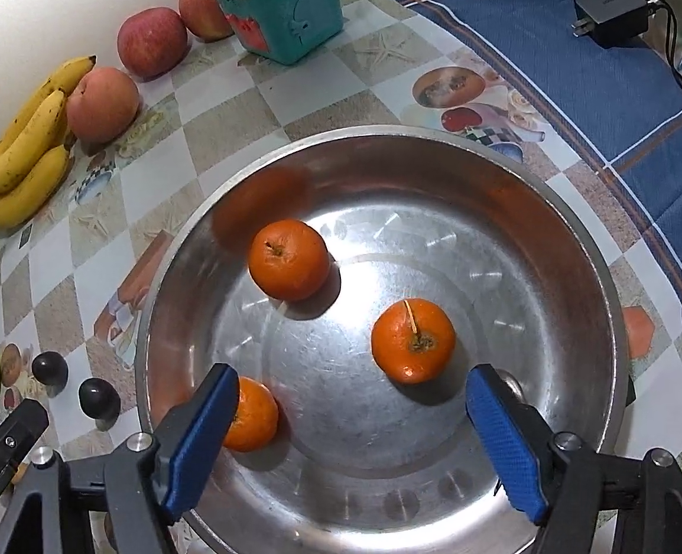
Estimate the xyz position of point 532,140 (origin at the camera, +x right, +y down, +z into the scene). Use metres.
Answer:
(0.119, -0.085, 0.193)

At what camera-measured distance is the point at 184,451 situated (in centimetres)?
7.1

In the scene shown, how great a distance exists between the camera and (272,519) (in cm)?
15.3

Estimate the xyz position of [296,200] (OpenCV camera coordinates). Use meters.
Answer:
(-0.025, -0.042, 0.197)

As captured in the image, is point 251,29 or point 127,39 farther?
point 127,39

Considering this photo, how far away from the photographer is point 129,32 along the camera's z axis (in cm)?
24.6

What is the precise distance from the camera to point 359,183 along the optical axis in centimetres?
19.5

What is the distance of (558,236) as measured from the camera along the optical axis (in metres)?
0.148

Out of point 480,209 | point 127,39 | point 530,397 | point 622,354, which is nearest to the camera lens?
point 622,354

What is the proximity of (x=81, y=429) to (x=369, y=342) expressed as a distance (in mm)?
217

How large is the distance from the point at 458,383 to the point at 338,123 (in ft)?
0.569

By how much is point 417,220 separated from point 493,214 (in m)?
0.042

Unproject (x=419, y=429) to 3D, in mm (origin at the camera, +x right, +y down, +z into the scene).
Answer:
(38, 73, 161)

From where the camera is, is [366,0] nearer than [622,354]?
No

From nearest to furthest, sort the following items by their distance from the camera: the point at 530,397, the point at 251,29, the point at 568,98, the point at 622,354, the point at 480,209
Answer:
the point at 622,354 → the point at 530,397 → the point at 480,209 → the point at 568,98 → the point at 251,29

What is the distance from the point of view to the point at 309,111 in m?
0.231

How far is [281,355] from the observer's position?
0.185m

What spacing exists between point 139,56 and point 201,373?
295 millimetres

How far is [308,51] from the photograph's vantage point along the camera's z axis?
0.249m

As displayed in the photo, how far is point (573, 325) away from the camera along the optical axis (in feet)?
0.479

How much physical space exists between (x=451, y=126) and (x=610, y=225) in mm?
115

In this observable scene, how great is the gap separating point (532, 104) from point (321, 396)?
0.746 feet

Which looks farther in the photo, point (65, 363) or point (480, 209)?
point (65, 363)
